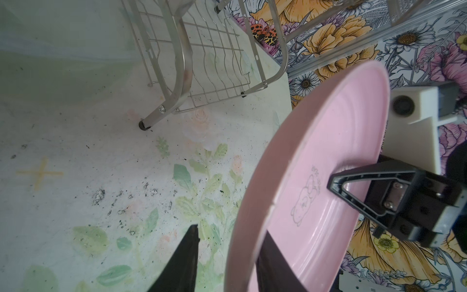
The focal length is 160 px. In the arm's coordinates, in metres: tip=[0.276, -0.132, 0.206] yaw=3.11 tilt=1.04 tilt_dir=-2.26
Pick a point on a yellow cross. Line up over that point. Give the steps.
Yellow cross: at (39, 173)
Spot straight below the gripper: (121, 211)
Offset right in the picture ≈ -0.083 m
Offset up in the picture ≈ 0.041 m
Picture right, in the arm's axes = (cos(yaw), sin(yaw)) = (cos(3.11), sin(3.11)) = (-1.000, 0.032)
Picture up, in the arm's axes = (-sin(yaw), cos(yaw)) = (-0.032, -1.000)
Move = offset right · picture right + offset up · picture up = -0.083 · (-1.000, 0.032) + 0.041 · (-0.032, -1.000) = (0.082, -0.044) m
New position = tip + move = (0.276, -0.132) + (0.082, -0.044) = (0.358, -0.176) m
Length of the move = √(0.082² + (-0.044)²) = 0.093 m
Lined up already (within 0.02 m)? 0.093 ≥ 0.02, so no
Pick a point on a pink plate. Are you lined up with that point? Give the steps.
Pink plate: at (328, 138)
Spot straight below the gripper: (121, 211)
Offset right in the picture ≈ 0.073 m
Offset up in the picture ≈ 0.061 m
Picture right, in the arm's axes = (cos(yaw), sin(yaw)) = (cos(3.11), sin(3.11)) = (-1.000, 0.032)
Picture up, in the arm's axes = (-sin(yaw), cos(yaw)) = (-0.032, -1.000)
Move = offset right · picture right + offset up · picture up = 0.073 · (-1.000, 0.032) + 0.061 · (-0.032, -1.000) = (-0.075, -0.059) m
New position = tip + move = (0.276, -0.132) + (-0.075, -0.059) = (0.201, -0.191) m
Length of the move = √((-0.075)² + (-0.059)²) = 0.095 m
Lined up (within 0.02 m)? 0.095 ≥ 0.02, so no
